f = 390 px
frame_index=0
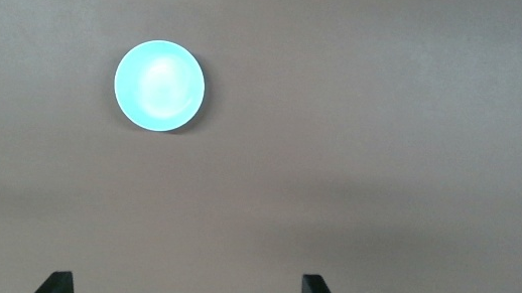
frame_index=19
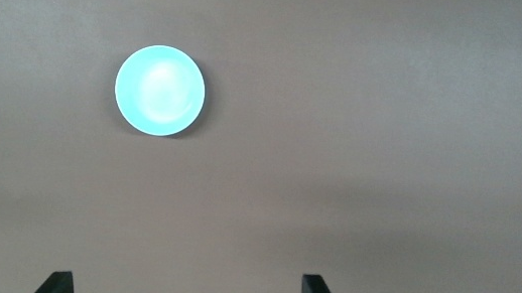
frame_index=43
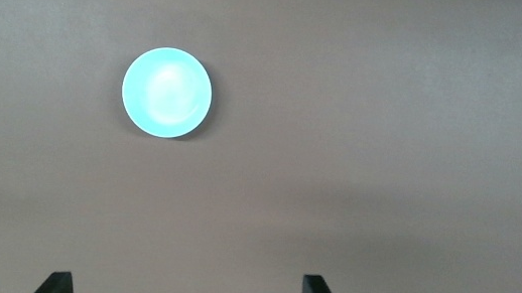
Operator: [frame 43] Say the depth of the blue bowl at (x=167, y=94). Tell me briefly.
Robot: Its depth is about 562 millimeters.
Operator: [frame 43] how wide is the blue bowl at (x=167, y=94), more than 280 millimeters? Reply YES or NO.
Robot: NO
